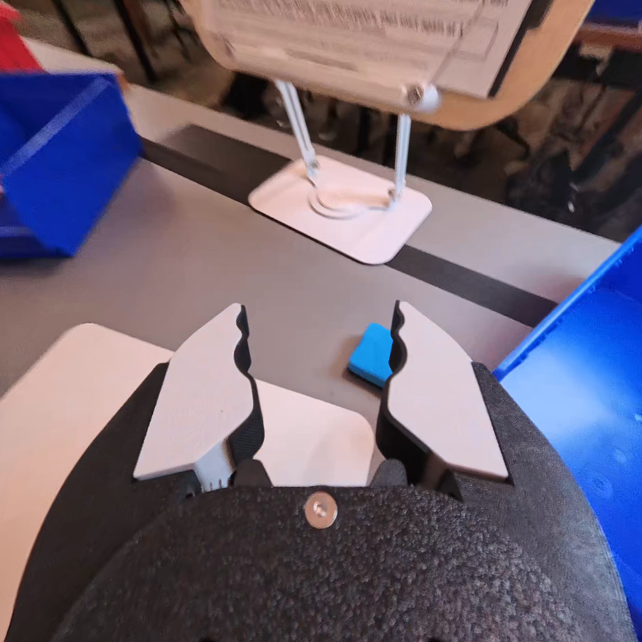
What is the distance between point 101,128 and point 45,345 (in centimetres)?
31.5

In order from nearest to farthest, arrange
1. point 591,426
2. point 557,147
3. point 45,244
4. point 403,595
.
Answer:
point 403,595, point 591,426, point 45,244, point 557,147

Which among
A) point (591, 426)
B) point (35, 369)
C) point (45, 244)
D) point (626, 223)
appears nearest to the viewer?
point (591, 426)

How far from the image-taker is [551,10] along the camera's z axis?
158mm

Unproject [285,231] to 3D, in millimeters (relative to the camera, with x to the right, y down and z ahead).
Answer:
(-47, -120, 359)

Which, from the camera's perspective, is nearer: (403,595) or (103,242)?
(403,595)

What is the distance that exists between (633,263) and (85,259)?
61.1 centimetres

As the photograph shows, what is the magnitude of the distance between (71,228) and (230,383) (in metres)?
0.40

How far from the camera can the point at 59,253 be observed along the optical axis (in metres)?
0.33

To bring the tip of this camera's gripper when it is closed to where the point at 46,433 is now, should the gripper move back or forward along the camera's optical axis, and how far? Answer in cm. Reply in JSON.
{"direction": "forward", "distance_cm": 7.9}

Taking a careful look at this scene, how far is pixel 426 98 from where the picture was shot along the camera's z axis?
0.646 feet

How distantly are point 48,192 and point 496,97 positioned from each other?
1.467 ft

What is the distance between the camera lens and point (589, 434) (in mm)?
219

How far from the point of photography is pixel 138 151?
45.8 centimetres

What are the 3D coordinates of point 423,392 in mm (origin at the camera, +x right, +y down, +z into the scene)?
(30, 21, 78)

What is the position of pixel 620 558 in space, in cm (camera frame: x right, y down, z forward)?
(19.6, 15.6, 17.6)

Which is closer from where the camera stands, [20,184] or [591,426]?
[591,426]

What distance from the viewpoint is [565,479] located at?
5.8 cm

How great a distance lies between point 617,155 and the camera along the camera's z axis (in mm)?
1514

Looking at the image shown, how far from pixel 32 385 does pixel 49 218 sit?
0.19 metres

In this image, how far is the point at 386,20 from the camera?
0.644 ft

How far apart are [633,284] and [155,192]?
24.08 inches

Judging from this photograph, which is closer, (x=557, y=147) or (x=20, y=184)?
(x=20, y=184)

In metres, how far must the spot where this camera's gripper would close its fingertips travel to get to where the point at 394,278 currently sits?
0.19

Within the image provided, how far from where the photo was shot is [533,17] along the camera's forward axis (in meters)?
0.16

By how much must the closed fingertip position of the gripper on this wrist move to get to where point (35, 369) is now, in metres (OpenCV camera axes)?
(-0.270, 0.054, 0.110)

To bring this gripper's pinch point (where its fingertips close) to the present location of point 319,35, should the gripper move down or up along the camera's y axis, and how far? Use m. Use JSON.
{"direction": "up", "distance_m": 0.228}
